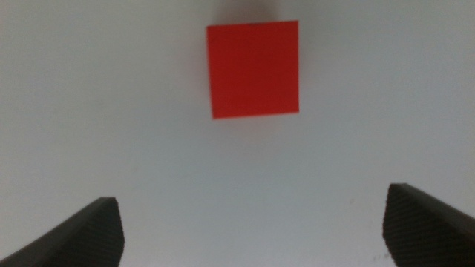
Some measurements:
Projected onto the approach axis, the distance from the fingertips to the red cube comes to 8 centimetres.
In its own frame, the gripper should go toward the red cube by 0 centimetres to the right and 4 centimetres up.
